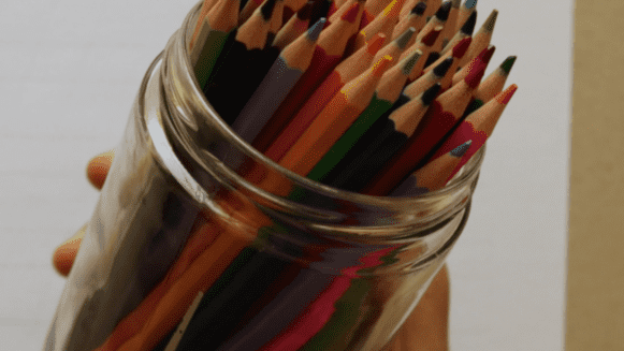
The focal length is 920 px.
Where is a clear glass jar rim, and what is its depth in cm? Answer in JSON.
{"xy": [314, 187], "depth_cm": 21.5}
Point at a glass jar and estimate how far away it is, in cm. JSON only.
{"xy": [215, 308], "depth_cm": 23.8}
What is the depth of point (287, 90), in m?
0.223
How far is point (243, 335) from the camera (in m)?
0.240
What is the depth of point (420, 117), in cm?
21.5
